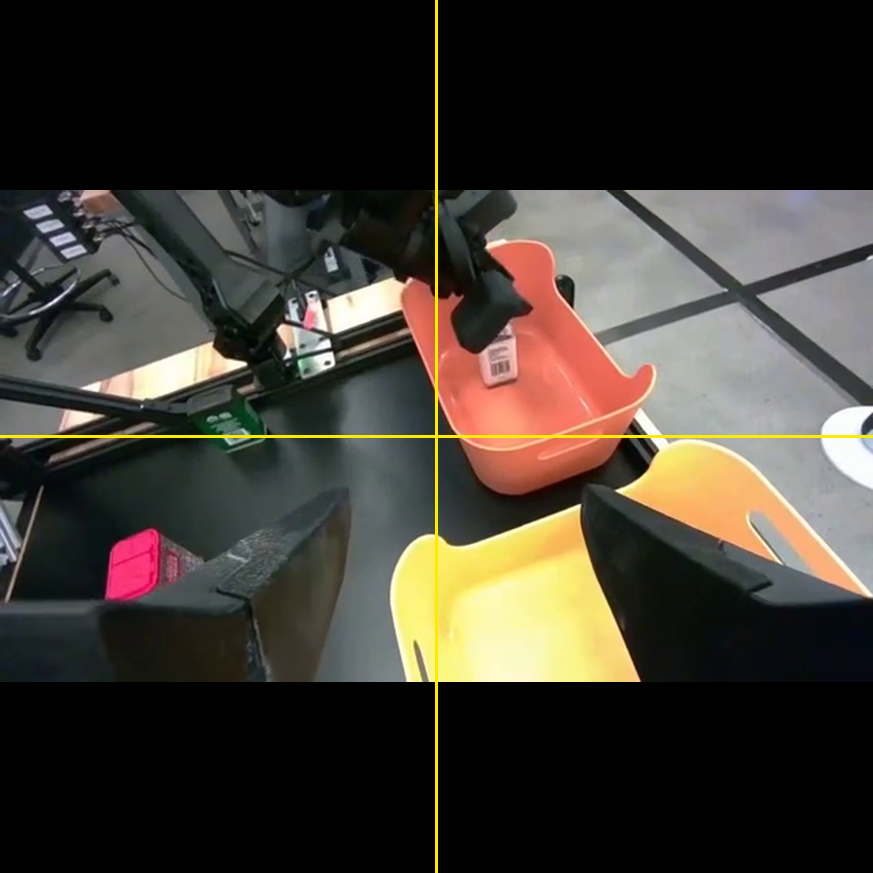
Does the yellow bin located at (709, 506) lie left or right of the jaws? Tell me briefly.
Easy: right.
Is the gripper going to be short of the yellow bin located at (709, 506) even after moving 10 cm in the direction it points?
Yes
